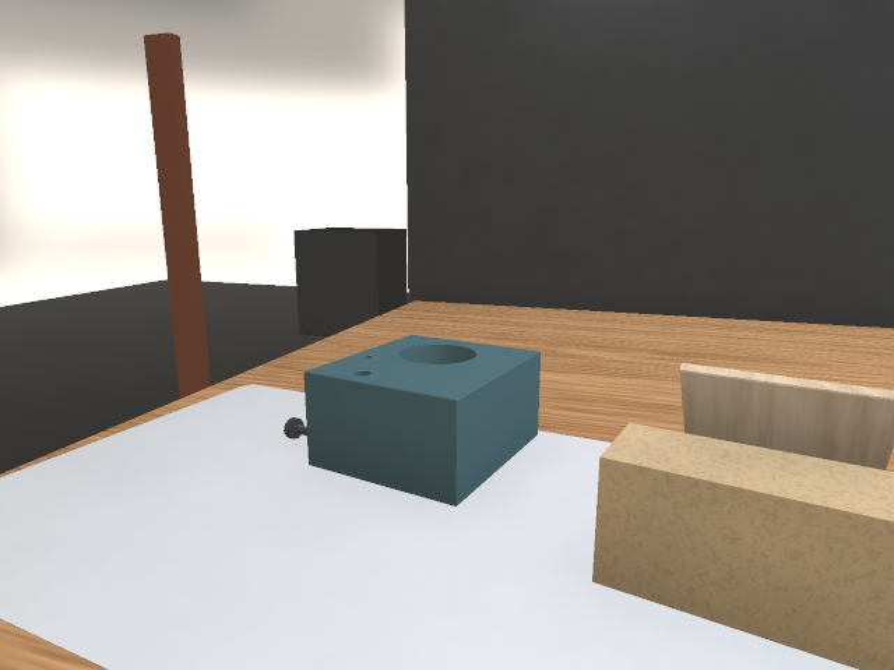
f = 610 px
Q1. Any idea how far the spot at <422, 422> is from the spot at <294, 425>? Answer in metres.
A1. 0.126 m

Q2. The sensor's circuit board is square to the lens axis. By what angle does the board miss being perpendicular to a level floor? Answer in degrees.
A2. 13 deg

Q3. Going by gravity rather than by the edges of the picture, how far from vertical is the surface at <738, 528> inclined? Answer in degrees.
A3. 0 deg

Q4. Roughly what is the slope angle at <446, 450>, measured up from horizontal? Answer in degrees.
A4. 90 deg

